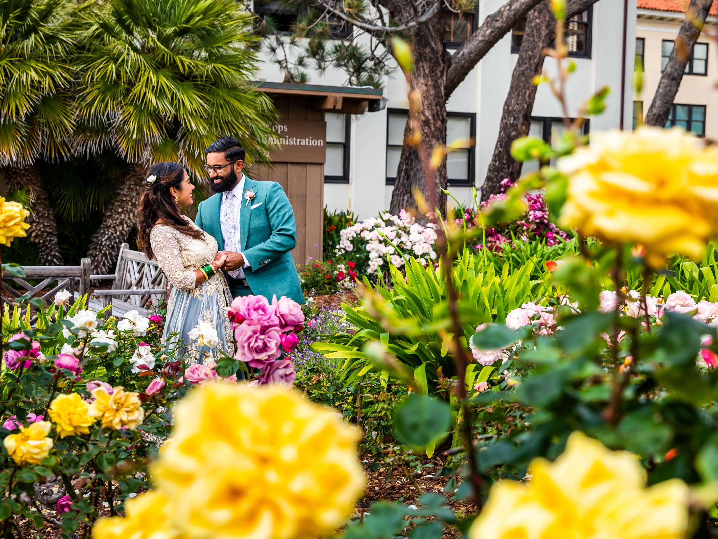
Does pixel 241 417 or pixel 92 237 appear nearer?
pixel 241 417

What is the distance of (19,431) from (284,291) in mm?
2443

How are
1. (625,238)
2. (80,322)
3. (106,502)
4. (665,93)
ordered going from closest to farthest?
(625,238)
(80,322)
(106,502)
(665,93)

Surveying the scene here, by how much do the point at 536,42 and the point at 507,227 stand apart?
4.55m

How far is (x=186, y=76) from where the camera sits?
848cm

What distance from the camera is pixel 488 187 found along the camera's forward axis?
11350mm

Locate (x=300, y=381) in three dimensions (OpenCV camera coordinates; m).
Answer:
(-0.34, 0.64, 4.01)

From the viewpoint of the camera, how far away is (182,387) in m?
2.26

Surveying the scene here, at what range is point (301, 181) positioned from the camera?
10943mm

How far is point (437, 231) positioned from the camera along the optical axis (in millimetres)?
996

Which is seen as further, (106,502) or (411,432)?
(106,502)

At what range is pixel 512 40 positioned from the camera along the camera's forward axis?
1586 centimetres

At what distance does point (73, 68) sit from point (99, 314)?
6.11m

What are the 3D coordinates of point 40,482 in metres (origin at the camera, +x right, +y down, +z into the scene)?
(-0.83, 0.56, 1.81)

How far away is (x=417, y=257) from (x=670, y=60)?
24.5 feet

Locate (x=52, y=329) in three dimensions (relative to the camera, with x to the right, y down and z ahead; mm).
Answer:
(-865, 170, 1951)

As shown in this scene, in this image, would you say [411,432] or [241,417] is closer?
[241,417]

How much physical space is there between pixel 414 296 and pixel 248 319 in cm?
224

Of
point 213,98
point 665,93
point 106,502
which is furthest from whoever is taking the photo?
point 665,93

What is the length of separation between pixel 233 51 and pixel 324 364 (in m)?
5.84

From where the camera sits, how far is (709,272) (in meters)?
3.97

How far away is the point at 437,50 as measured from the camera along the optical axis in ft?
31.8

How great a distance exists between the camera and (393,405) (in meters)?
3.34
